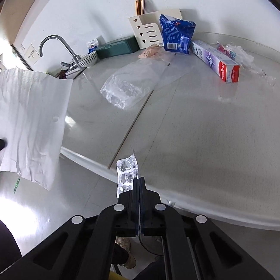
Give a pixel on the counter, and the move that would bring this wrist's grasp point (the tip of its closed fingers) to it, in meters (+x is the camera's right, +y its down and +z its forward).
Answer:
(210, 140), offset (0.109, -0.045, 0.054)

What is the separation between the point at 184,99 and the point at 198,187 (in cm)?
16.7

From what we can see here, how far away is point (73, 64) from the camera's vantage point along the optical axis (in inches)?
24.70

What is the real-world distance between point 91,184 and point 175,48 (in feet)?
3.606

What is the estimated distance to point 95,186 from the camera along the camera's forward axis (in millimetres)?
1011

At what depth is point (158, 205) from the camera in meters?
0.078

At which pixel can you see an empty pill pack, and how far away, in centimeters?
(127, 174), 16.7 centimeters

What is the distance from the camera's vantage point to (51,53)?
30.80 inches

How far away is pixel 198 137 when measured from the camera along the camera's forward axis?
190 mm

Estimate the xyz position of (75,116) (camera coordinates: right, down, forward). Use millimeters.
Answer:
(-180, -69, 340)

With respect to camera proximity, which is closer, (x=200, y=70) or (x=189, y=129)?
(x=189, y=129)

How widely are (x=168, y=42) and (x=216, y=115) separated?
1.042ft

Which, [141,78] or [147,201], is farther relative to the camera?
[141,78]

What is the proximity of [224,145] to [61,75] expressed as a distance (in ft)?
3.713

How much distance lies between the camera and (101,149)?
235 millimetres

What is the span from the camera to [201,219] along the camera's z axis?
6.3cm

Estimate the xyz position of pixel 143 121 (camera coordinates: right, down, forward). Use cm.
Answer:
(0.7, -3.4, 24.2)

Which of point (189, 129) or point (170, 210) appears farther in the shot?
point (189, 129)

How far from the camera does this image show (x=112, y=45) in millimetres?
504
